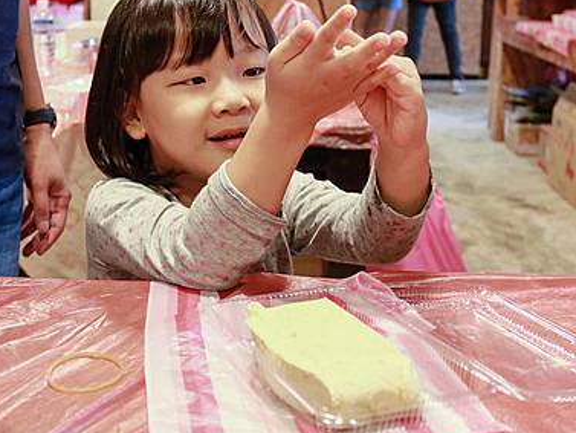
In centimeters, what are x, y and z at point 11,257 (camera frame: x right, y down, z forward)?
(-37, 5, 123)

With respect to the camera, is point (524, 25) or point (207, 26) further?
point (524, 25)

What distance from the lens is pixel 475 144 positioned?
211 inches

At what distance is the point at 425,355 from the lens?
698 mm

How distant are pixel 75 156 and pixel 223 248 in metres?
1.20

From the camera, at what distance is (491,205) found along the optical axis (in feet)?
13.6

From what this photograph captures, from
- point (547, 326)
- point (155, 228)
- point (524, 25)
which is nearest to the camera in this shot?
point (547, 326)

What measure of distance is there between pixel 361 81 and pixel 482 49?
7045 mm

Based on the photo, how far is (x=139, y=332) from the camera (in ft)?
2.45

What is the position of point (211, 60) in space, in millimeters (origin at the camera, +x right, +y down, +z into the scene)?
(-91, -186, 1114)

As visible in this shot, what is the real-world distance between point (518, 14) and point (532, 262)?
96.2 inches

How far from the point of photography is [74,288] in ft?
2.77

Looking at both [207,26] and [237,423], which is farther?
[207,26]

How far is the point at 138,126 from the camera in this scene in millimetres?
1194

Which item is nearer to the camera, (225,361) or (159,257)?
(225,361)

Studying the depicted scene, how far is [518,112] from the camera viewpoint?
16.9 ft

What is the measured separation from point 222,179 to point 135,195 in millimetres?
228

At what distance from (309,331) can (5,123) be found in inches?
25.5

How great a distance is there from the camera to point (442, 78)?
25.3 ft

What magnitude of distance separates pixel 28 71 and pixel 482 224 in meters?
2.80

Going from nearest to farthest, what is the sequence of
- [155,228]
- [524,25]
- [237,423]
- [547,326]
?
[237,423]
[547,326]
[155,228]
[524,25]

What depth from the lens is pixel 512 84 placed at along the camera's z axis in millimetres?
5386

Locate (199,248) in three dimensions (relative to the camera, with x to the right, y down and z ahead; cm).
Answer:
(-8, 3, 87)
